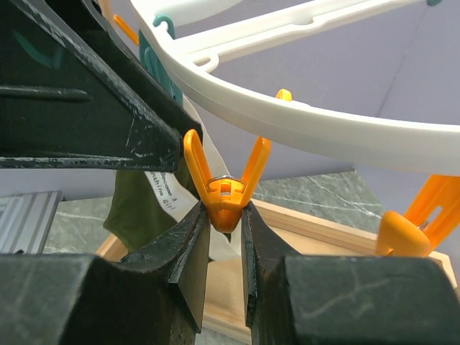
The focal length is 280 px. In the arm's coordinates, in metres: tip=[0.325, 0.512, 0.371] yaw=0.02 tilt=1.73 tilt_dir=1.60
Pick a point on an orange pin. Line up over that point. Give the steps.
Orange pin: pixel (226, 195)
Where the gripper would land: (225, 206)
Error right in the image ≈ 0.001 m
Error up in the image ≈ -0.012 m (measured in the arm's xy plane; from this camera angle, the point appears above the landing spot)
Image right, in the arm's axes = (cos(yaw), sin(yaw)) = (cos(0.02), sin(0.02)) = (1.000, 0.020)
Image up, in the arm's axes = (-sin(yaw), cos(yaw)) = (-0.020, 1.000)
Move = error right × image right + error up × image up = 0.001 × (1.000, 0.020) + (-0.012) × (-0.020, 1.000) = (0.001, -0.012) m
Target = tip + move = (0.325, 0.512) + (0.001, -0.012) = (0.326, 0.500) m
Distance to move = √(0.001² + (-0.012)²) = 0.012 m
Lined up before moving (within 0.02 m)? 0.012 < 0.02, so yes
